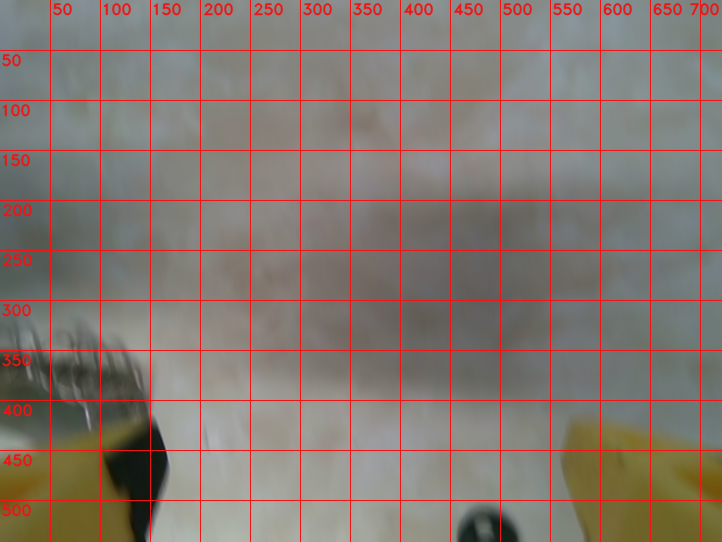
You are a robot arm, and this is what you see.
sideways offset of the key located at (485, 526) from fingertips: Right 5 centimeters.
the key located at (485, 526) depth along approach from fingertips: 4 centimeters.
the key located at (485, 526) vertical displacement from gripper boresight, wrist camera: Down 8 centimeters.
